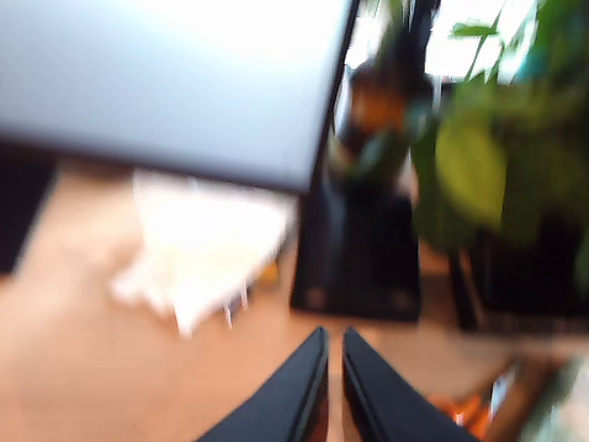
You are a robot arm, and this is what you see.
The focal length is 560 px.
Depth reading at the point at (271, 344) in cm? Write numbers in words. thirty-nine centimetres
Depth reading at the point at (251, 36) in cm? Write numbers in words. twenty-four centimetres
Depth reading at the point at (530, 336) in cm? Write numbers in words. forty-one centimetres
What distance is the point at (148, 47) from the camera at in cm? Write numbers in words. twenty-five centimetres
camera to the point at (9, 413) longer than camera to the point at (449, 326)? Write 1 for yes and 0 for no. 0
